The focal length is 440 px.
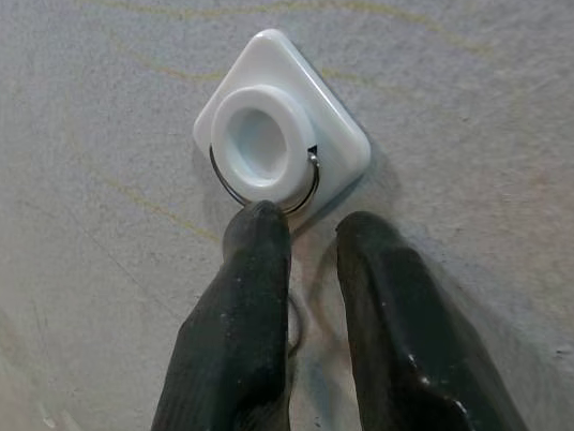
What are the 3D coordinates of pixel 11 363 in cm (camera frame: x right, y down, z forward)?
(-21.0, 11.3, 33.4)

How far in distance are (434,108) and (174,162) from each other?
0.09m

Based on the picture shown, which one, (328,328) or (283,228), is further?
(328,328)

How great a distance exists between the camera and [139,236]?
176 mm

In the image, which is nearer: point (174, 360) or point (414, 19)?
point (174, 360)

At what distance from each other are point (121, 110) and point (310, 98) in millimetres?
82

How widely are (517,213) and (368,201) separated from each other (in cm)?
3.4

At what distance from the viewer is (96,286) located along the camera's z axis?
8.32 inches

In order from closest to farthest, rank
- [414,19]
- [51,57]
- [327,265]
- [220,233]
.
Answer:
[414,19] → [327,265] → [220,233] → [51,57]

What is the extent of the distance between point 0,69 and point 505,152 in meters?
0.21

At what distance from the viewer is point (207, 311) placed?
67mm

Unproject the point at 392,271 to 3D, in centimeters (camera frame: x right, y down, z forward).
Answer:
(2.0, 1.1, 8.3)

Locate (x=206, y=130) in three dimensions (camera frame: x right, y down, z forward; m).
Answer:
(-0.024, -0.026, 0.131)

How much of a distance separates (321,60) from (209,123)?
41 mm

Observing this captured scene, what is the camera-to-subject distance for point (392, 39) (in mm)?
95

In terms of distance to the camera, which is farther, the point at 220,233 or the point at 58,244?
the point at 58,244

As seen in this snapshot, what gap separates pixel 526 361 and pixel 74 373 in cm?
25.4

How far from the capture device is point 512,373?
104mm

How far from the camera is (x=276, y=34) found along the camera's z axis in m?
0.11

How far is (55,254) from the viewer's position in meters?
0.23

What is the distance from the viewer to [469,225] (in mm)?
98

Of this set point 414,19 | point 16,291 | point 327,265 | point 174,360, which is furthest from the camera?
point 16,291

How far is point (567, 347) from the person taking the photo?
9.5cm
